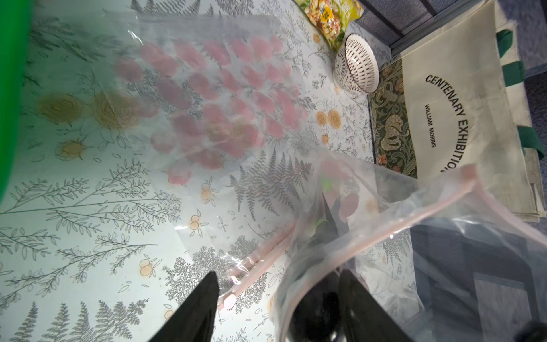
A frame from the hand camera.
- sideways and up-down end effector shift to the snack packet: 108 mm to the right, then 171 mm up.
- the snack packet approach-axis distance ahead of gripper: 401 mm.
